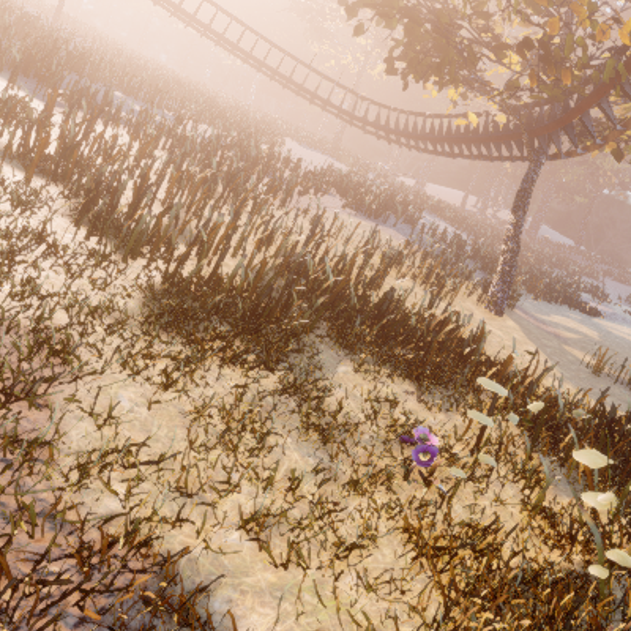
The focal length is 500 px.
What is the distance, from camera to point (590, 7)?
11.2 meters

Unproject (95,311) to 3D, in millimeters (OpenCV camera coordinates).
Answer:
(-3004, -108, 7488)

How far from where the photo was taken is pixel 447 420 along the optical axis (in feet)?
32.1

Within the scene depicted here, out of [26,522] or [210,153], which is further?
[210,153]

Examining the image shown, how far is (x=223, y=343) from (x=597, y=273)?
2148 inches

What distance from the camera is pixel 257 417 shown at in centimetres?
734

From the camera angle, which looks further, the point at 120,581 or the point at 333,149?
the point at 333,149

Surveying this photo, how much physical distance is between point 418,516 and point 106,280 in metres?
5.61

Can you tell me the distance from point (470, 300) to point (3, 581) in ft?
57.8

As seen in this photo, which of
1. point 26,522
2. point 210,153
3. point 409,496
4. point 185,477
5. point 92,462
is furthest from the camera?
point 210,153

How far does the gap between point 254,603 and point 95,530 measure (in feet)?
4.93

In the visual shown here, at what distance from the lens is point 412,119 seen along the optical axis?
56821 millimetres

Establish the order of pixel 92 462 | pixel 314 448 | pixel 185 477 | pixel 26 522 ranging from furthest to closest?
1. pixel 314 448
2. pixel 185 477
3. pixel 92 462
4. pixel 26 522

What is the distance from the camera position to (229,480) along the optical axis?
18.7 feet

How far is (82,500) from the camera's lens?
4.91m

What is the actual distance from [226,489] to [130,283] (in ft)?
14.5

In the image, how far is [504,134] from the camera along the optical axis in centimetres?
1926

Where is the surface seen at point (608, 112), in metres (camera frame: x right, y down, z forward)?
(8.85, -6.12, 13.74)

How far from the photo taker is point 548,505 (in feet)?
26.7

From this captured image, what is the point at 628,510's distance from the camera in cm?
806

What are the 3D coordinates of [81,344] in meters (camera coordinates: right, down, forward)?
(-2.62, 0.29, 6.19)

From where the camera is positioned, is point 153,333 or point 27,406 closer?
point 27,406

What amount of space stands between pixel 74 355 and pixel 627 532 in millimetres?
7609
